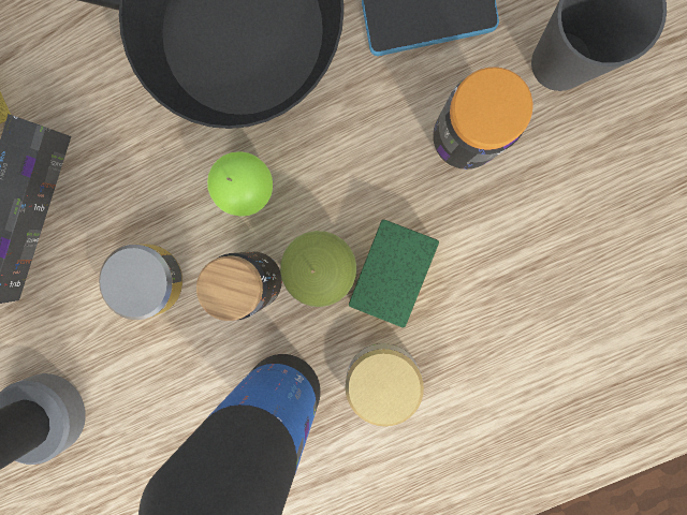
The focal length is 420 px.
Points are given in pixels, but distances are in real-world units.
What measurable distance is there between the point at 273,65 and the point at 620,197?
1.359 ft

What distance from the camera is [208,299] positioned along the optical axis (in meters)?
0.401

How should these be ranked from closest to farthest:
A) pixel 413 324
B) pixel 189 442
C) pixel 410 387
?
pixel 189 442, pixel 410 387, pixel 413 324

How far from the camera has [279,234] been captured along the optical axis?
19.29 inches

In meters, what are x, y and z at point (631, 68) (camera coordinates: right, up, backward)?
(0.313, 0.205, -0.457)

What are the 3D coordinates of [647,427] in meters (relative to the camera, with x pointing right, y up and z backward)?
(0.339, -0.190, -0.470)

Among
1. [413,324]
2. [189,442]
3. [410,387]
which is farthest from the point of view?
[413,324]

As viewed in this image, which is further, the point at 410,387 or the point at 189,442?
the point at 410,387

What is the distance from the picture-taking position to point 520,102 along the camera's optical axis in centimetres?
36.5

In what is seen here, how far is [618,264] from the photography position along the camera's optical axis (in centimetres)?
46.6

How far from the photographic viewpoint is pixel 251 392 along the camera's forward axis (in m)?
0.369

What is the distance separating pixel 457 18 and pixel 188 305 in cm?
44.5

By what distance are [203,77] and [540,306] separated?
1.521ft

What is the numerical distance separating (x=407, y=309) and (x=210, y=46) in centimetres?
37.1

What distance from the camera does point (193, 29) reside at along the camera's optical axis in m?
0.484

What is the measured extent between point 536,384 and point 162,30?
0.589 meters

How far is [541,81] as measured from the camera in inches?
17.99

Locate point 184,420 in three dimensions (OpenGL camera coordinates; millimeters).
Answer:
(-191, -195, -506)

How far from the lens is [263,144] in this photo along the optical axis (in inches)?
19.19

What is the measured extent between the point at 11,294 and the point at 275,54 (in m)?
0.419

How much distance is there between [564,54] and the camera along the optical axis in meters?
0.381

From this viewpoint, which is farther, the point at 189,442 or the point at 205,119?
the point at 205,119
